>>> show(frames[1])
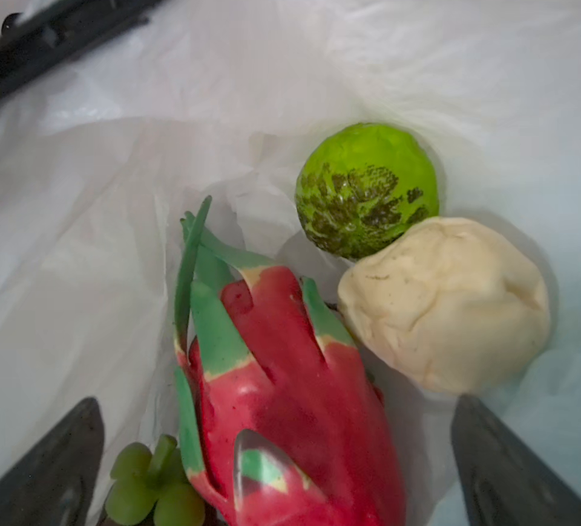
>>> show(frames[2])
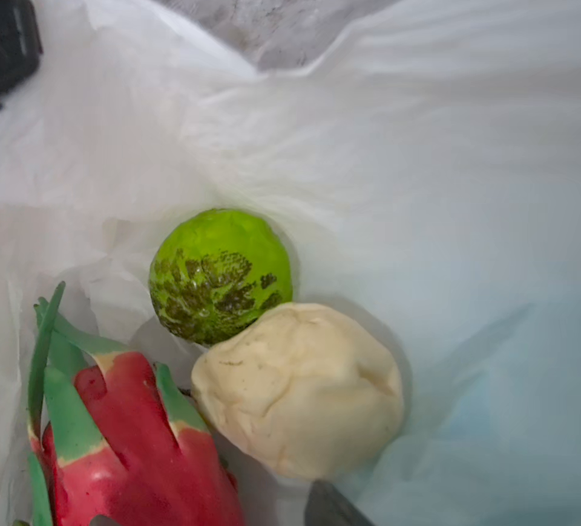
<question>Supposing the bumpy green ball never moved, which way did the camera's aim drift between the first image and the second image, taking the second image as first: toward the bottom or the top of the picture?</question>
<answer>the bottom</answer>
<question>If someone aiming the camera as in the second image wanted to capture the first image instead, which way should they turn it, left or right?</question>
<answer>left</answer>
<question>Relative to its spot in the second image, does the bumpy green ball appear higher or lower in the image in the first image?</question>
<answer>higher</answer>
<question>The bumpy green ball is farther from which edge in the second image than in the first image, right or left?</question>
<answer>right</answer>
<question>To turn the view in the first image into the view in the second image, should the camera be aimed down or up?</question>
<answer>up</answer>
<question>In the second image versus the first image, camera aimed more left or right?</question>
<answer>right</answer>
